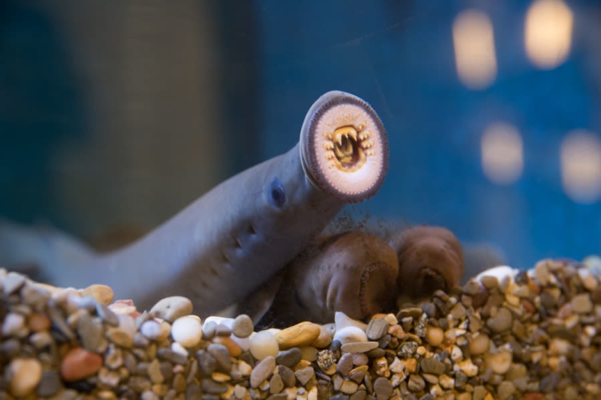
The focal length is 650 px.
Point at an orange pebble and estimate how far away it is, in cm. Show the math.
Location: (79, 364)
Edge pixels: (61, 371), (101, 357)
Span in the image = √((101 - 61)² + (371 - 357)²) = 42 px
Physical span ≈ 1.0 cm
Depth = focal length · physical span / span in the image = 650 · 1.0 / 42 = 15.5 cm
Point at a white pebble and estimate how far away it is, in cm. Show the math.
Location: (172, 308)
Edge pixels: (150, 311), (191, 305)
Span in the image = √((191 - 150)² + (311 - 305)²) = 41 px
Physical span ≈ 1.2 cm
Depth = focal length · physical span / span in the image = 650 · 1.2 / 41 = 19.0 cm
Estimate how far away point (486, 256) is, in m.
0.244
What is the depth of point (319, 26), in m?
0.221
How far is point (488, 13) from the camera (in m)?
0.265
